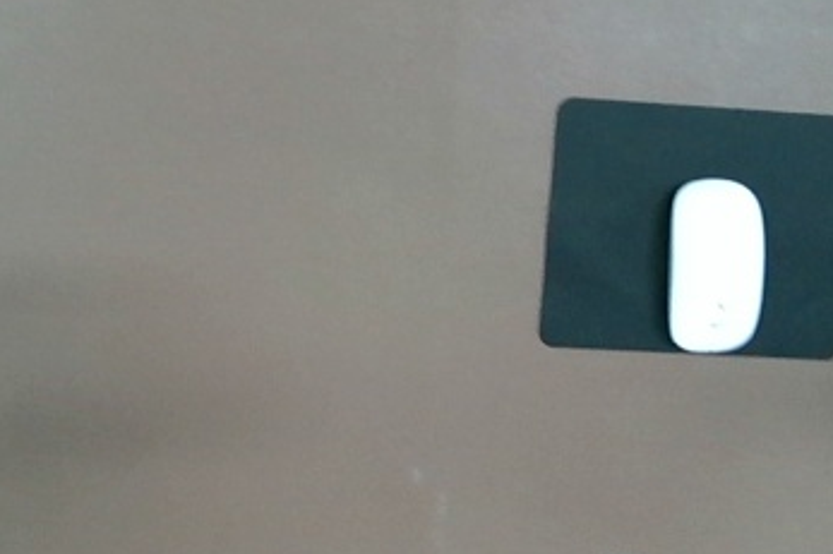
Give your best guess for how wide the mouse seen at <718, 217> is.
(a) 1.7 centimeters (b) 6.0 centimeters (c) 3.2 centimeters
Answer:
b
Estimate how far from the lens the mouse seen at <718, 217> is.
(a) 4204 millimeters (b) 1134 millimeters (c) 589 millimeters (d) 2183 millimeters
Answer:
c
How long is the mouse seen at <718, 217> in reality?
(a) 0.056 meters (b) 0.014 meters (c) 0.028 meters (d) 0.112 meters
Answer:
d
